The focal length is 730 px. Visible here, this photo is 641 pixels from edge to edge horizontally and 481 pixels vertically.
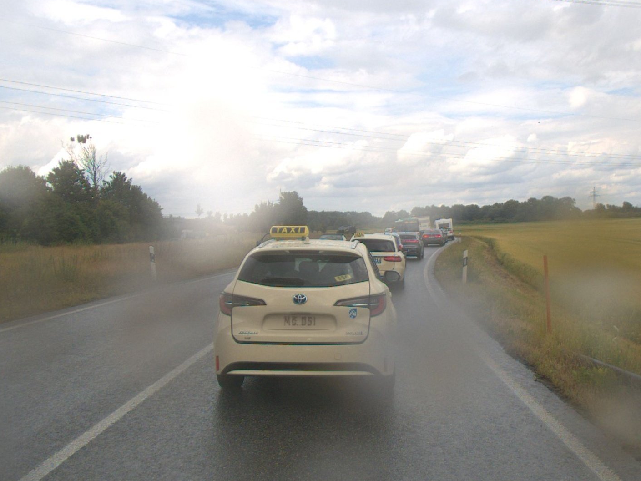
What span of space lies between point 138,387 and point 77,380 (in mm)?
730

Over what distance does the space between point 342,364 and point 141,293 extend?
13536 mm

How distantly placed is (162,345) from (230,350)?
13.9 ft

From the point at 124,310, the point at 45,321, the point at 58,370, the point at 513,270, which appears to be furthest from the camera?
the point at 513,270

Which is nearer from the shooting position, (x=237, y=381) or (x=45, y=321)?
(x=237, y=381)

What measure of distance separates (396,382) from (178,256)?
32.0 metres

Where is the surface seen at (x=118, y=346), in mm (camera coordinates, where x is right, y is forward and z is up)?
(-2767, 10294, -1390)

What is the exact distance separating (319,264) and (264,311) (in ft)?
3.21

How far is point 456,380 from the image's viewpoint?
303 inches

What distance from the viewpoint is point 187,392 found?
281 inches

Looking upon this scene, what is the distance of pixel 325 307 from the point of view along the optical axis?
6.28 m

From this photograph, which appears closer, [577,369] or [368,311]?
[368,311]

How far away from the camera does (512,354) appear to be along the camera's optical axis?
9.53 m

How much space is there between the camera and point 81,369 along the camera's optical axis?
8.47m

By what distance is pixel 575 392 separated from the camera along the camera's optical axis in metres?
6.84

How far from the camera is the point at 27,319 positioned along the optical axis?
13335mm

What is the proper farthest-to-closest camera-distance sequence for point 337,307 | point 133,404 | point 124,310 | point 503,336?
point 124,310 → point 503,336 → point 133,404 → point 337,307

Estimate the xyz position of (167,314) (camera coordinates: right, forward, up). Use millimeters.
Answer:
(-2883, 14048, -1329)

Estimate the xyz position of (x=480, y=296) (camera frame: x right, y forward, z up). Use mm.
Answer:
(3835, 17478, -1275)

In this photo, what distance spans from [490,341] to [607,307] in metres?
9.09

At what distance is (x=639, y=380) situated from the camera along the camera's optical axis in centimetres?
663

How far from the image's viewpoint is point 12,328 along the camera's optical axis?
40.1 feet

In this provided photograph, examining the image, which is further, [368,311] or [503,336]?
[503,336]
